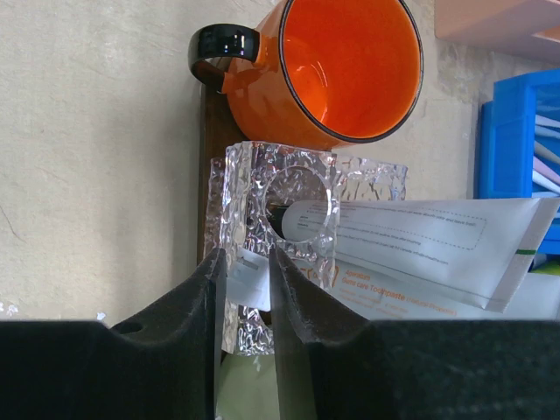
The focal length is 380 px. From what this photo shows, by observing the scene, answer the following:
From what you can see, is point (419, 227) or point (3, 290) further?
point (3, 290)

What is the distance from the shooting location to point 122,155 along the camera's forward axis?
0.803 ft

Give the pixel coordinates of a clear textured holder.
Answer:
(257, 188)

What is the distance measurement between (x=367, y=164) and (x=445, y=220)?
0.183 ft

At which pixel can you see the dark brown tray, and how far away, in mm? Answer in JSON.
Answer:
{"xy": [211, 131], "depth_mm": 244}

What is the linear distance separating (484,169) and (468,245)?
0.29 m

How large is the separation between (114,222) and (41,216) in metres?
0.04

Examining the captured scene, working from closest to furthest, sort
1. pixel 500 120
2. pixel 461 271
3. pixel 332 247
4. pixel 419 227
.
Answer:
pixel 461 271, pixel 419 227, pixel 332 247, pixel 500 120

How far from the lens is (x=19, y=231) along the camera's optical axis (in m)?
0.22

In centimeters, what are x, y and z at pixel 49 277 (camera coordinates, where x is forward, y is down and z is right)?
(22.5, 4.2, -14.4)

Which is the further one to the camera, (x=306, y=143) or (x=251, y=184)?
(x=306, y=143)

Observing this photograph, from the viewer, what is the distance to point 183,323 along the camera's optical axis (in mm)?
74

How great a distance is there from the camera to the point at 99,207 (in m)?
0.24

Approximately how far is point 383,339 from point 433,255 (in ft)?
0.43

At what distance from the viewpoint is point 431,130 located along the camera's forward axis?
38.5cm

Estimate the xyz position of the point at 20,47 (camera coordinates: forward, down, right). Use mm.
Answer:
(215, -97, -155)

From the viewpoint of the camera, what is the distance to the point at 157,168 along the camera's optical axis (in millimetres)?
256

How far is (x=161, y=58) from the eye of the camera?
255 millimetres

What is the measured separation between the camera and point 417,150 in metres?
0.38
